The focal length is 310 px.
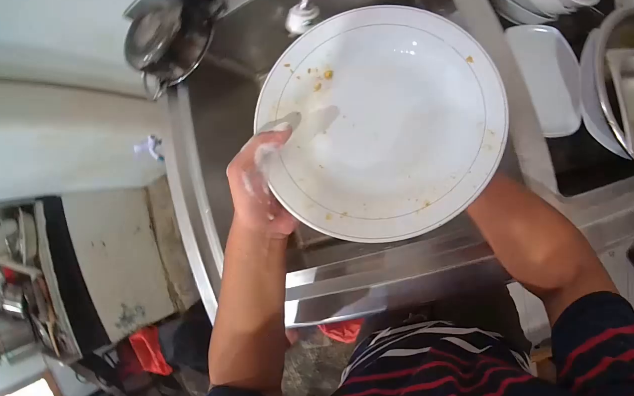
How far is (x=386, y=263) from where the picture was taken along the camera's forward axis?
423 millimetres

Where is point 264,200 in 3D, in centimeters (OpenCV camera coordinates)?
(-4.6, 0.2, 27.0)

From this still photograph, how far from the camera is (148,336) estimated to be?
5.464 ft

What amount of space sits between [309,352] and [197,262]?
1.26 m

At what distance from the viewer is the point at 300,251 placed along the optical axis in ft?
2.53

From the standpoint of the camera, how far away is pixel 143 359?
1.59m

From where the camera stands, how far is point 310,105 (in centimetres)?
29.4

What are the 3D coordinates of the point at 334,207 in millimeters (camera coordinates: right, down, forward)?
(15, 8, 258)

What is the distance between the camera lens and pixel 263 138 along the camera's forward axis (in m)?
0.26

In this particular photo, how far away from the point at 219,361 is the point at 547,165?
1.593 feet

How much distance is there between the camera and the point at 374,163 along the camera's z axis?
26.7 centimetres

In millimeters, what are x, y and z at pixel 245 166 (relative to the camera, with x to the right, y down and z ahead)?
(-62, -27, 260)

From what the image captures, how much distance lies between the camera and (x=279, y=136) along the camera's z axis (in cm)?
25.9

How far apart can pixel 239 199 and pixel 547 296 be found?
1.156 feet

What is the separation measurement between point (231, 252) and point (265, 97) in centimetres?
15.6

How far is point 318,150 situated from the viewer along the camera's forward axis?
0.29m

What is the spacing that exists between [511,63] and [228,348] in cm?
51.2
